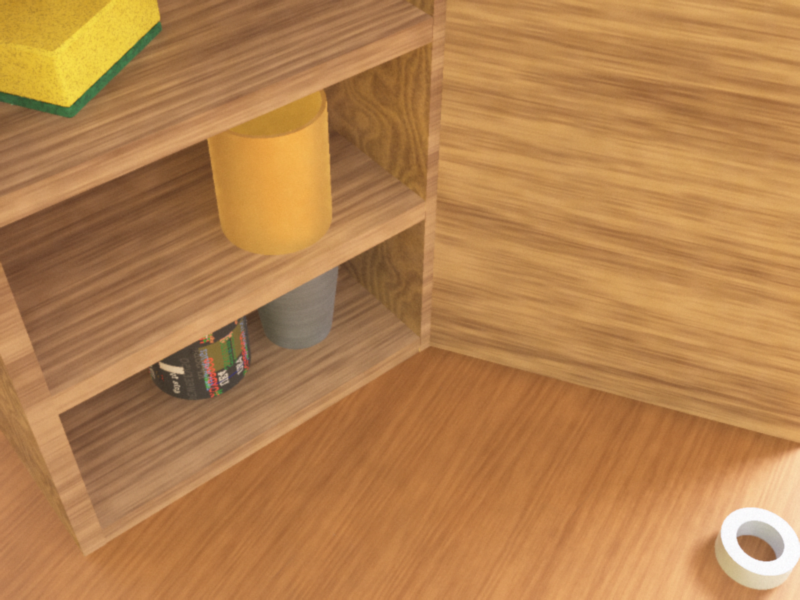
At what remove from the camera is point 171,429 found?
2.377 ft

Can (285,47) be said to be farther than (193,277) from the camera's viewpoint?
No

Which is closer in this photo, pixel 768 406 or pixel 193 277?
pixel 193 277

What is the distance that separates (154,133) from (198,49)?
0.081 meters

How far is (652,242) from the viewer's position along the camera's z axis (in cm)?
65.7

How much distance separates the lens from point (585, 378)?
769 mm

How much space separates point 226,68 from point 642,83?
240mm

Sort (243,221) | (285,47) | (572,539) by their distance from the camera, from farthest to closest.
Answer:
(572,539) > (243,221) > (285,47)

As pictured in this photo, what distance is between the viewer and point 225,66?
1.801 ft

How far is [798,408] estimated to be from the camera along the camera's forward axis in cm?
71.6

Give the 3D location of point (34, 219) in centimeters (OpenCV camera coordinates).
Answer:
(-24.8, -5.5, 67.1)

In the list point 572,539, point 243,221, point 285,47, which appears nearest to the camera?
point 285,47

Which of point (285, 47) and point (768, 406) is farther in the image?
point (768, 406)

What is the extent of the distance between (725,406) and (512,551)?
0.657 ft

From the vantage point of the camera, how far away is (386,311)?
0.811 meters

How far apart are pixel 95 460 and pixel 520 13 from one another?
1.383 ft

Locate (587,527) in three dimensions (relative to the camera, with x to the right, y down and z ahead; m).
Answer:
(0.131, 0.159, 0.690)

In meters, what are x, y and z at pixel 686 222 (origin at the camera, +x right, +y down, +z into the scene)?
(0.184, -0.050, 0.637)

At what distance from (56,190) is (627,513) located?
1.449 ft

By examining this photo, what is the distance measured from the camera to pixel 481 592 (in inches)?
25.76

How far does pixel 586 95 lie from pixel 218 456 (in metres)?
0.356

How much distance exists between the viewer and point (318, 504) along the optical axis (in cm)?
70.0

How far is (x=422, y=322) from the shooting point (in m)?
0.779
